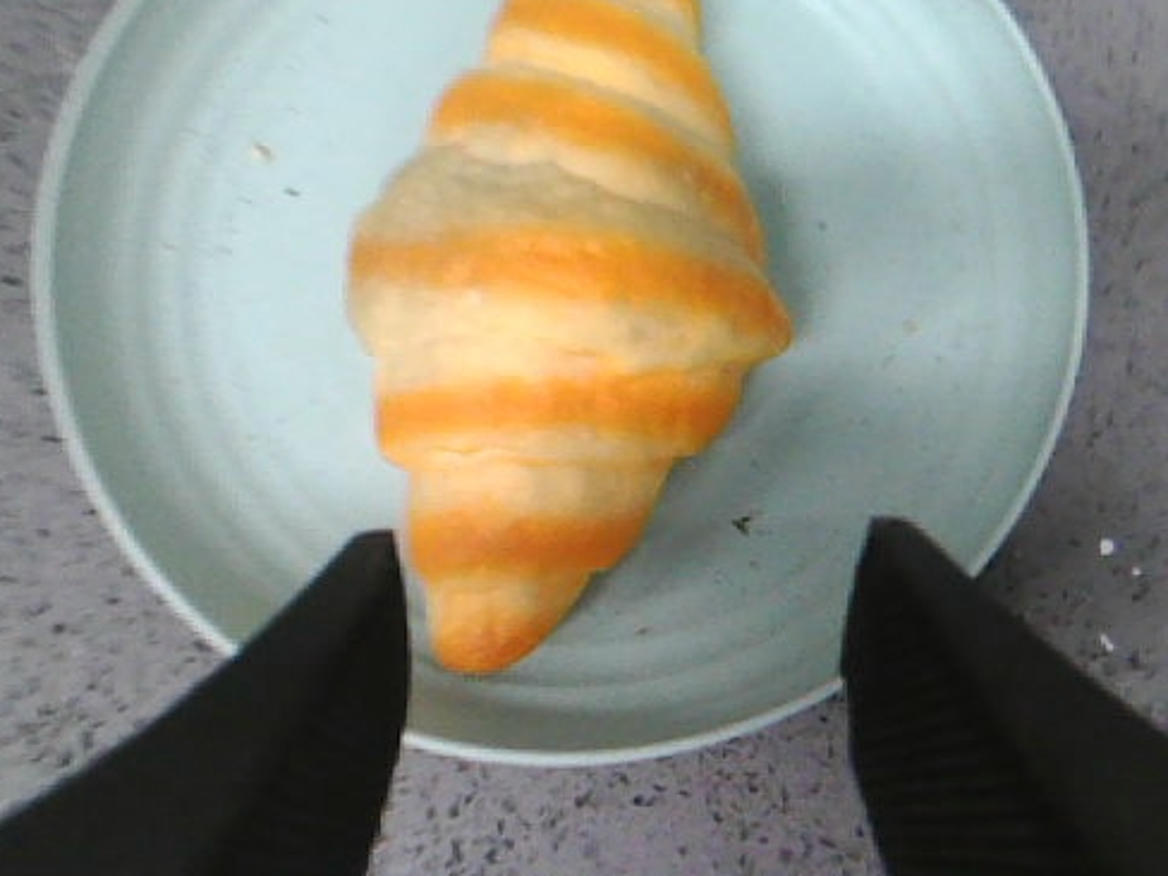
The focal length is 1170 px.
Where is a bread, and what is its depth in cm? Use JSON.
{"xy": [563, 305], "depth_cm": 20.7}
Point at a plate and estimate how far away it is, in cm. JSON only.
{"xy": [276, 56], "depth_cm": 26.7}
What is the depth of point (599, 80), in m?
0.23
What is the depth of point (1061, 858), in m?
0.07
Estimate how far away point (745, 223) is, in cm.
23.4
